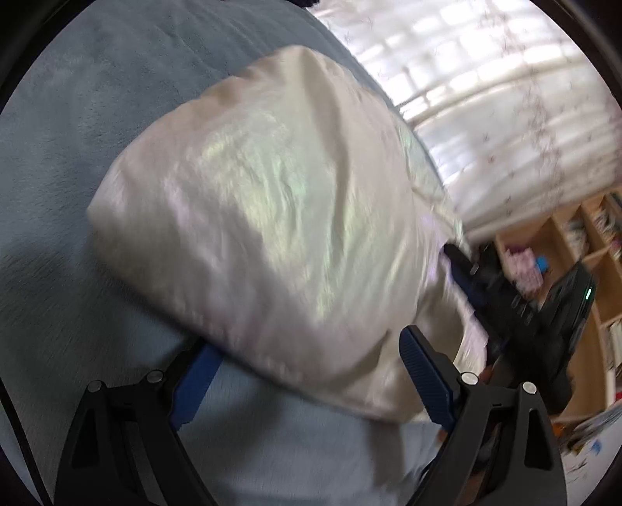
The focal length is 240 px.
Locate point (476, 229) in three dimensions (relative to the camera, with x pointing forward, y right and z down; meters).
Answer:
(1.278, 1.052, -0.229)

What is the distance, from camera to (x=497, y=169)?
1044mm

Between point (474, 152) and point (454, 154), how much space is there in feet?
0.424

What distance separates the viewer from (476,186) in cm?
116.8

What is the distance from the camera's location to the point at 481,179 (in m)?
1.131

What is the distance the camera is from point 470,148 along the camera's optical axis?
1.044m

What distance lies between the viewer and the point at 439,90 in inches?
35.16

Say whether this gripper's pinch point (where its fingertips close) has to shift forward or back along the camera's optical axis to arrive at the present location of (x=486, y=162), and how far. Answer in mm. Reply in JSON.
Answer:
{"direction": "forward", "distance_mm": 929}

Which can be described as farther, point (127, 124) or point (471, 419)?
point (127, 124)

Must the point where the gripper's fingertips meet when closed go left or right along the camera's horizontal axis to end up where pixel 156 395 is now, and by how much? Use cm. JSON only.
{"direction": "left", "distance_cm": 4.3}

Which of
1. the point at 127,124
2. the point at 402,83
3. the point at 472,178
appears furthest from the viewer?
the point at 472,178

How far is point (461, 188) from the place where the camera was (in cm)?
124.4

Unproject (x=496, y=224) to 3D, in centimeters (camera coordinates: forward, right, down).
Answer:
(120.8, 118.8, -25.8)

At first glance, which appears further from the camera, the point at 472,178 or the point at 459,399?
the point at 472,178

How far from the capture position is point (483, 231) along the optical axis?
1.279 meters

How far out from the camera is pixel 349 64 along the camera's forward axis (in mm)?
611

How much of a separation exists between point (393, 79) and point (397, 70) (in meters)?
0.057

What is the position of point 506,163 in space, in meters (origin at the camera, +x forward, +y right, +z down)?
(0.989, 1.154, -0.600)

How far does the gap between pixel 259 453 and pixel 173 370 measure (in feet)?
0.188

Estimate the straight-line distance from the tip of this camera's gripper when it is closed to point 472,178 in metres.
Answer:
1.539

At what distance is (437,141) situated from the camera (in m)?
1.104

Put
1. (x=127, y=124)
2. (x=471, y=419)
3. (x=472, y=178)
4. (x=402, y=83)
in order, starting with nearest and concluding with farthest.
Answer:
(x=471, y=419) < (x=127, y=124) < (x=402, y=83) < (x=472, y=178)

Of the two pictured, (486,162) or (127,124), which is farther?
(486,162)

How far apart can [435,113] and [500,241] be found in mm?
864

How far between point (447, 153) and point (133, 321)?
1520mm

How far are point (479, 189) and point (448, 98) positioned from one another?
22.68 inches

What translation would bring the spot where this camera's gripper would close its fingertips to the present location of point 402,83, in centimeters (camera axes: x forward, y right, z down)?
(81.8, 48.4, -99.1)
